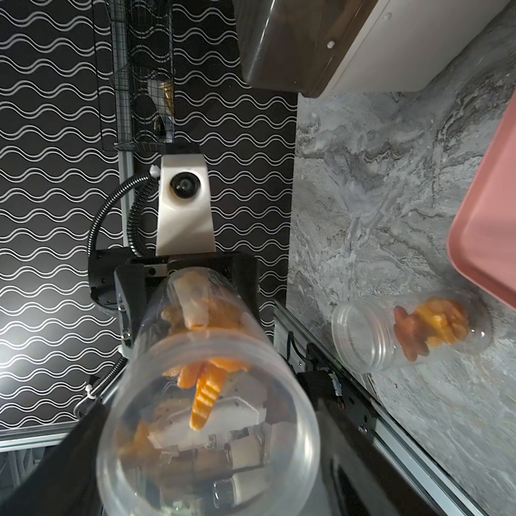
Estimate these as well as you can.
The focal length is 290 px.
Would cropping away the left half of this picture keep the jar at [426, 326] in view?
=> yes
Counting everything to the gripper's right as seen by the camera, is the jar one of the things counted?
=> yes
